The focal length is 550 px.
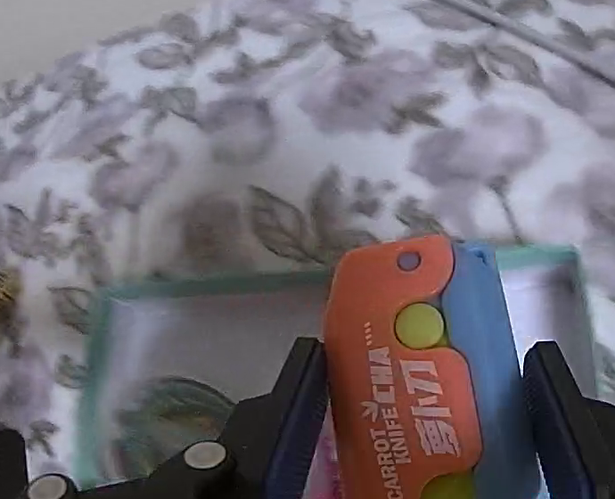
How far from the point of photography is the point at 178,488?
77 mm

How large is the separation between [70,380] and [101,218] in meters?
0.104

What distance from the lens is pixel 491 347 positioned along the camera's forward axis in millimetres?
108

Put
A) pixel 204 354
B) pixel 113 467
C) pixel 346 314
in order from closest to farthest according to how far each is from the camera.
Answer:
pixel 346 314 < pixel 113 467 < pixel 204 354

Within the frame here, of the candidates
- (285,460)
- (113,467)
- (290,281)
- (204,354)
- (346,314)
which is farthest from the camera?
(204,354)

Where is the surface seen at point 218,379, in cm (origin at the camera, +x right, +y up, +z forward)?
(-4.4, -6.3, 26.0)

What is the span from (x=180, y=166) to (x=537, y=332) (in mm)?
228

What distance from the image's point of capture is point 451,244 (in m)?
0.118

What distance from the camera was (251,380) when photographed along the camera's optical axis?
25.4 centimetres

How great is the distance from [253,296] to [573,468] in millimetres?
196

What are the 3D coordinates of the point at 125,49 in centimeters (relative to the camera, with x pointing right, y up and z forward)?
(-15.6, 15.8, 41.4)

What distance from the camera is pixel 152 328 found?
0.286m

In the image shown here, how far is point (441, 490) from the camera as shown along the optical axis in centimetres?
10.0

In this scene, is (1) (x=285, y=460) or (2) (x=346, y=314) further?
(2) (x=346, y=314)

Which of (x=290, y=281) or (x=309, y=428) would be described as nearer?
(x=309, y=428)

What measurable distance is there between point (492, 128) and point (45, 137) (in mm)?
341

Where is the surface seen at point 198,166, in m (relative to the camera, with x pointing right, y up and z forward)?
(-0.067, 0.049, 0.327)

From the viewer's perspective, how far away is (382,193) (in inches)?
10.78

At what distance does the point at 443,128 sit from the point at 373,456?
0.209 meters

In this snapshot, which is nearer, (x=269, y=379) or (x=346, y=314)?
(x=346, y=314)

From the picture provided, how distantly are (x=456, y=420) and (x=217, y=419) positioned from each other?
0.135 m

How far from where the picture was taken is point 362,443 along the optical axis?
0.107 m

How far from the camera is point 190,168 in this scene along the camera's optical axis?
328 mm
